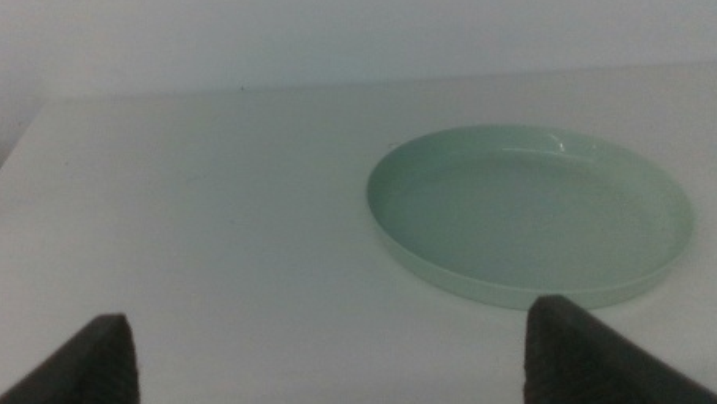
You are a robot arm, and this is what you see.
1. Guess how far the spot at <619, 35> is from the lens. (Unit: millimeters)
627 millimeters
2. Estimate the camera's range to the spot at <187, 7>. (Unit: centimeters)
58 centimeters
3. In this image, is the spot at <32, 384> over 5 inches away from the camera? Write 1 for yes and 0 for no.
0
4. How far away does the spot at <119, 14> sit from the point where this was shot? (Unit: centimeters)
58 centimeters
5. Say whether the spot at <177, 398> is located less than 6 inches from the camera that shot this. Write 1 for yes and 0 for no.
0
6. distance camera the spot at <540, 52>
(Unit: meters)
0.63 meters
